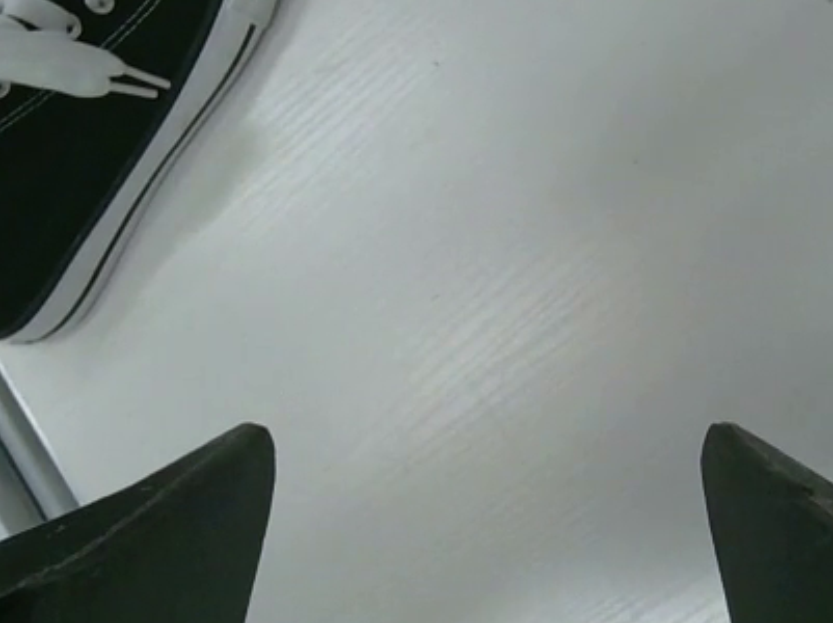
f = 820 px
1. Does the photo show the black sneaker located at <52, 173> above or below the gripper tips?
Above
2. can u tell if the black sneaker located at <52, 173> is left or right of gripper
Left
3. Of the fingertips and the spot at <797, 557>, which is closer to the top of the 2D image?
The fingertips
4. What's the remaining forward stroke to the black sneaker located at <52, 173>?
16.5 cm
